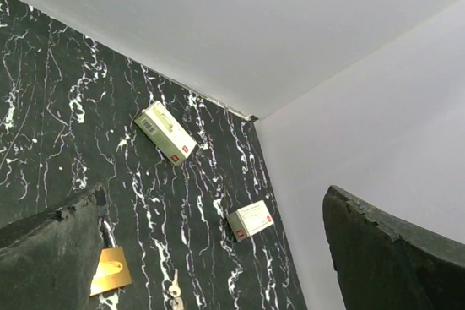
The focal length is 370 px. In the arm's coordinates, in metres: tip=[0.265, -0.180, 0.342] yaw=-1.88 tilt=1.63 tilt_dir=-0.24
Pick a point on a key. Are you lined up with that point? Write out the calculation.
Key: at (178, 307)
Spot straight below the gripper: left of the image
Offset right in the image: about 0.271 m
Offset up in the image: about 0.121 m
Image right, in the arm's axes = (cos(yaw), sin(yaw)) = (cos(-1.88), sin(-1.88)) = (-0.304, -0.953)
Image up, in the arm's axes = (-sin(yaw), cos(yaw)) = (0.953, -0.304)
Move = offset right * image right + offset up * image up = 0.271 * (-0.304, -0.953) + 0.121 * (0.953, -0.304) = (0.033, -0.295) m
Target = tip + move = (0.265, -0.180) + (0.033, -0.295) = (0.298, -0.475) m
Distance to move = sqrt(0.033^2 + (-0.295)^2) = 0.297 m
Lined up (within 0.02 m)? 0.297 >= 0.02, so no
